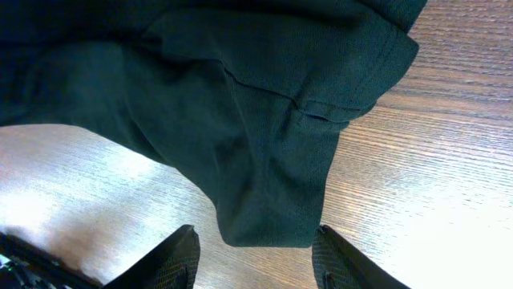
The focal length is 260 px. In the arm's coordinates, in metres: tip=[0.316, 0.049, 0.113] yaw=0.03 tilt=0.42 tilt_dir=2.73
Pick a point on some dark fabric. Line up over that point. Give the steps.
Dark fabric: at (225, 85)
Going straight down, the gripper lands at: (310, 157)
Offset right in the picture ~ -0.068 m
Offset up in the picture ~ 0.051 m
Picture right, in the arm's axes = (cos(yaw), sin(yaw)) = (cos(0.03), sin(0.03)) = (1.000, 0.030)
Picture up, in the arm's axes = (-sin(yaw), cos(yaw)) = (-0.030, 1.000)
Move = offset right * picture right + offset up * picture up = -0.068 * (1.000, 0.030) + 0.051 * (-0.030, 1.000) = (-0.070, 0.049) m
Target = tip + move = (0.316, 0.049) + (-0.070, 0.049) = (0.246, 0.098) m
Distance to move = sqrt((-0.070)**2 + 0.049**2) = 0.085 m
Lined up to begin with (within 0.02 m)? 0.085 >= 0.02, so no
